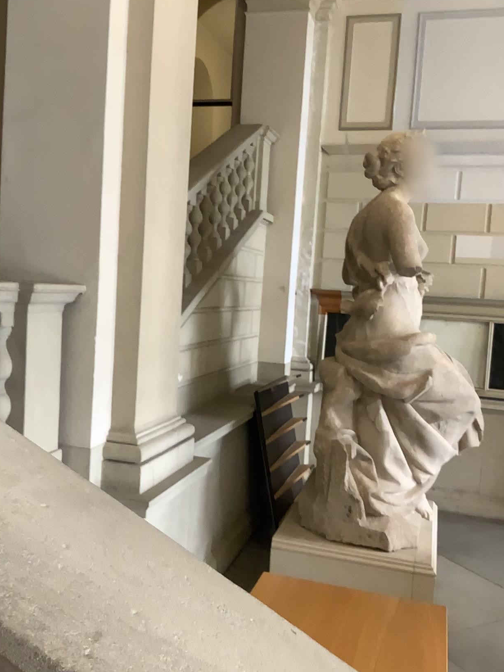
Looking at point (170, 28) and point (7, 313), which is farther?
point (170, 28)

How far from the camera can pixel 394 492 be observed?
4889 mm

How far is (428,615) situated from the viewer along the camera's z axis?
2664mm

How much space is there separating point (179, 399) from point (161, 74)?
1861 millimetres

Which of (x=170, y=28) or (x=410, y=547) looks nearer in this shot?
(x=170, y=28)

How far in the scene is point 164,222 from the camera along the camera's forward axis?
11.8 feet

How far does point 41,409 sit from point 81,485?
2.36 metres

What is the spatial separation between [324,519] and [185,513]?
4.72ft

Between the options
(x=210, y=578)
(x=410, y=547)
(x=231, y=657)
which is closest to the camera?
(x=231, y=657)

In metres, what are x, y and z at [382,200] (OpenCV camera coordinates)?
(0.98, -1.02, 4.96)

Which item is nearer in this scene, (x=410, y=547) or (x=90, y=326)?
(x=90, y=326)

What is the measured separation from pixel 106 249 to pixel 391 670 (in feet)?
7.34

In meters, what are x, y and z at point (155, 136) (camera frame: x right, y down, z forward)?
(-0.51, -1.05, 3.45)

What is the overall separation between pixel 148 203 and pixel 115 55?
0.74m

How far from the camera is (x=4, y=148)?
10.8ft

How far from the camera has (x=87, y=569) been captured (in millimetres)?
689

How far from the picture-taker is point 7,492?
2.45 ft

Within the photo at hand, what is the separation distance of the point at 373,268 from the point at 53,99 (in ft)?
8.72

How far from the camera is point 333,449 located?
493 cm

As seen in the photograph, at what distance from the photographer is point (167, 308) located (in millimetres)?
3726

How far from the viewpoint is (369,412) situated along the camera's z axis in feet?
16.2

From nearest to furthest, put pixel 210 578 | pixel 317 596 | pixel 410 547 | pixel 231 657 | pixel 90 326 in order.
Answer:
pixel 231 657 → pixel 210 578 → pixel 317 596 → pixel 90 326 → pixel 410 547

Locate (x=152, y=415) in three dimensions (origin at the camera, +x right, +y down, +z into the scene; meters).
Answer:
(-0.55, 0.44, 3.66)
